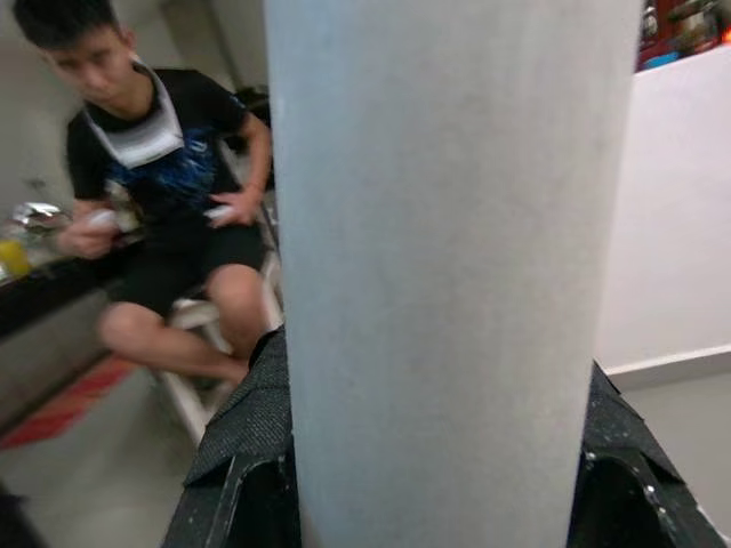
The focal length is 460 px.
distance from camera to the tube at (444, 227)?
5.3 centimeters.

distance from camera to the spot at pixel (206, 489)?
5.9 centimeters.

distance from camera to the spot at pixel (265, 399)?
6.8 centimeters.

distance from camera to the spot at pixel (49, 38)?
88.4 centimeters.

